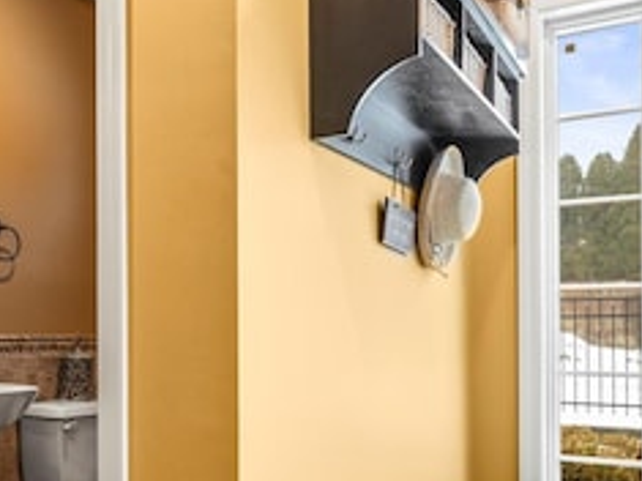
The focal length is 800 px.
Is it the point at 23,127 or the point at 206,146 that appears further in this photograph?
the point at 23,127

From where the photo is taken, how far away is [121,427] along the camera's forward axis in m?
1.46

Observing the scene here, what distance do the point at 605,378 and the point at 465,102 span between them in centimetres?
134

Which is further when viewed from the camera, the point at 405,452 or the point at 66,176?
the point at 66,176

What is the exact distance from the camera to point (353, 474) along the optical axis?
192 centimetres

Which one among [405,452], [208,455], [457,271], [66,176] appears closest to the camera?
[208,455]

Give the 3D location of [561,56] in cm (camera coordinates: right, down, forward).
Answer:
(81, -63, 319)

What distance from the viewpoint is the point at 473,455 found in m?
3.04

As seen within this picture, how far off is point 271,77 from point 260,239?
32 cm

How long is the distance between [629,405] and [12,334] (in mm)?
2348

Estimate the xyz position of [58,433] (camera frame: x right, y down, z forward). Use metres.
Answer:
(-1.03, 0.75, 2.95)

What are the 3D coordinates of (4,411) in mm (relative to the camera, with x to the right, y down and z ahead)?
(-942, 503, 2217)

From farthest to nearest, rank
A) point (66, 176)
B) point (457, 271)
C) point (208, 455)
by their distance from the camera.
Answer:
point (66, 176) → point (457, 271) → point (208, 455)

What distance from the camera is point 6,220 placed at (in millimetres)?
3226

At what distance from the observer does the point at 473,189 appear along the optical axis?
104 inches

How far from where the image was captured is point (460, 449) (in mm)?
2911

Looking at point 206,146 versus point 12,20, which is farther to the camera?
point 12,20

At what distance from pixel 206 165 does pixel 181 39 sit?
244mm

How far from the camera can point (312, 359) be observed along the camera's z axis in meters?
1.72

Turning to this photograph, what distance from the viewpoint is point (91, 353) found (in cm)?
354

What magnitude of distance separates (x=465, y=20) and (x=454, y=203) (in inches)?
23.3

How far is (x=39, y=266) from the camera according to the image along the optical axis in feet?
11.1

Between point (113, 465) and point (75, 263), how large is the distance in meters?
2.35
